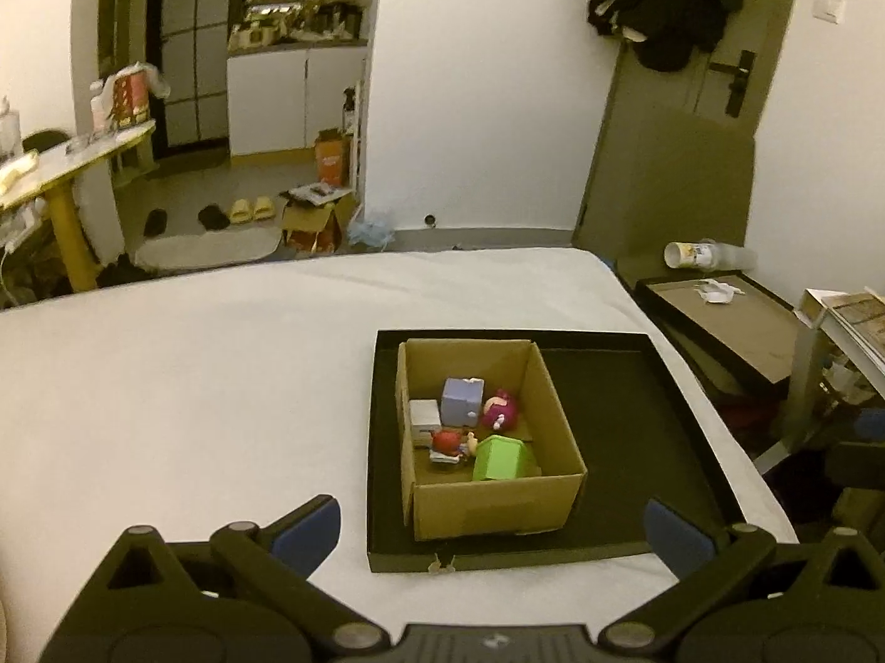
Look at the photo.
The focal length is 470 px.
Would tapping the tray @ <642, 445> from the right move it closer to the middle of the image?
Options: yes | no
yes

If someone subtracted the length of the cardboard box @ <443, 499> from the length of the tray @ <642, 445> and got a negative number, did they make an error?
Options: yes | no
yes

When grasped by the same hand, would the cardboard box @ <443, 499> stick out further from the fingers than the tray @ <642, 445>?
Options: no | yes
no

